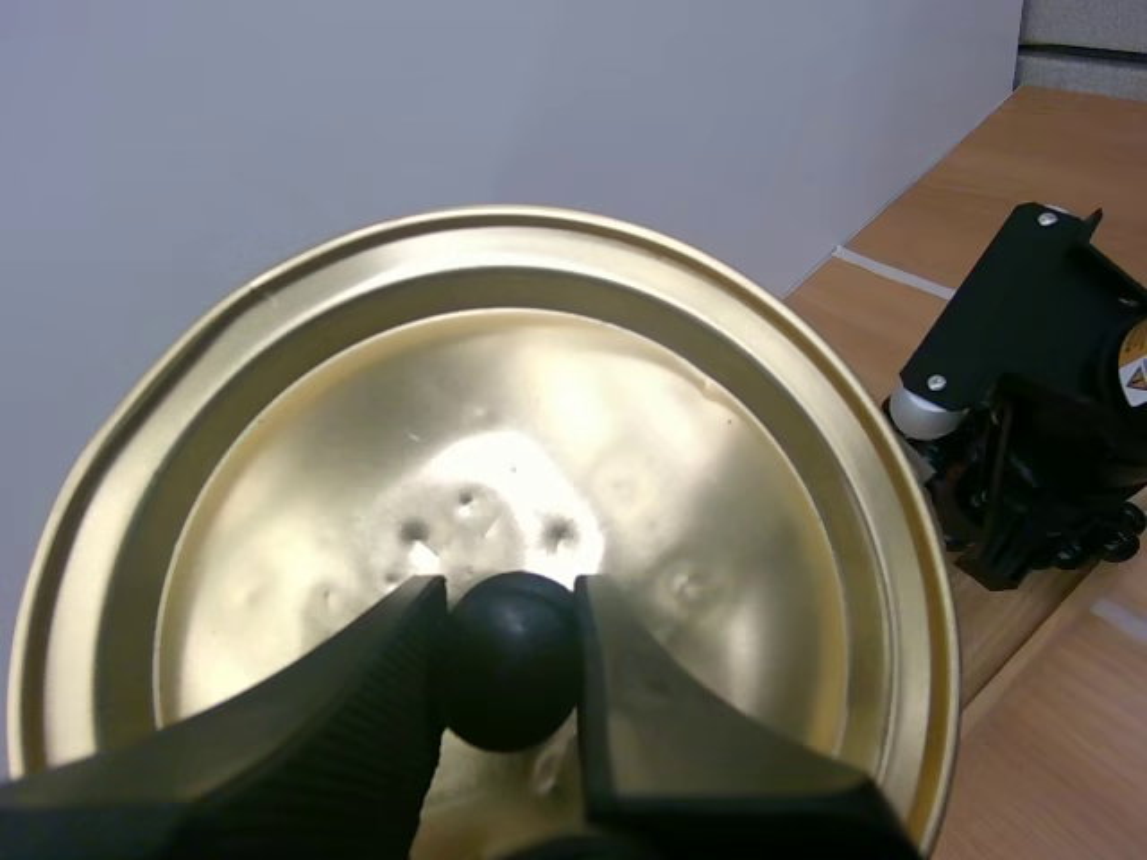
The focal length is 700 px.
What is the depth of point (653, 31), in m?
0.399
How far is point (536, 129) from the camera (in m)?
0.386
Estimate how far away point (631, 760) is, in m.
0.059
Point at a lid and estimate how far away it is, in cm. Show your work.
Location: (468, 395)
Opposite edges: (73, 474), (936, 544)
Apparent size = √((936 - 73)² + (544 - 474)²) = 866 px
Real size ≈ 16.4 cm
Distance from the camera = focal length × real size / apparent size = 700 × 16.4 / 866 = 13.3 cm
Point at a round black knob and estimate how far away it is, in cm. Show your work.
Location: (511, 649)
Opposite edges: (508, 574), (508, 749)
Apparent size = 749 - 574 = 175 px
Real size ≈ 2.9 cm
Distance from the camera = focal length × real size / apparent size = 700 × 2.9 / 175 = 11.6 cm
